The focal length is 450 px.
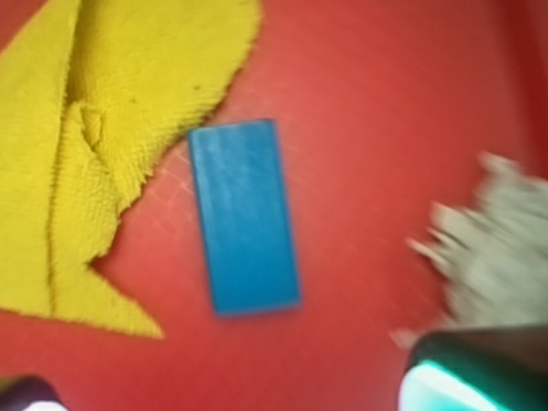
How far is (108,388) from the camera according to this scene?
0.15 m

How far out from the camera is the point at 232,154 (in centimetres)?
14.6

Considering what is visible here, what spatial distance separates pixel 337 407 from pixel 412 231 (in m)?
0.07

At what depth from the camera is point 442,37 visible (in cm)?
17.4

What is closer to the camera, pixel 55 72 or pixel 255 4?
pixel 55 72

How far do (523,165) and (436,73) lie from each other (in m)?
0.05

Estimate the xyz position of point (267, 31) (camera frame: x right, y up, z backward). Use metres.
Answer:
(-0.002, 0.063, -0.166)

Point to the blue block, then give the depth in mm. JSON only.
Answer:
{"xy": [244, 216], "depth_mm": 145}

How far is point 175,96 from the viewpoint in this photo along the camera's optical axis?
0.15 meters

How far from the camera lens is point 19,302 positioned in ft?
0.47

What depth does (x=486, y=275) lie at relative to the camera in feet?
0.48

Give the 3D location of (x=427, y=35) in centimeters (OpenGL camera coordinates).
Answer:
(5.8, 6.4, -17.3)

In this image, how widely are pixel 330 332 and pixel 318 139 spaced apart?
7.0cm

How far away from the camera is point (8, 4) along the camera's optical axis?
0.514 ft

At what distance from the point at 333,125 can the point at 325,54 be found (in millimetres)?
27

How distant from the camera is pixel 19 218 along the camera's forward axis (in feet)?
0.45
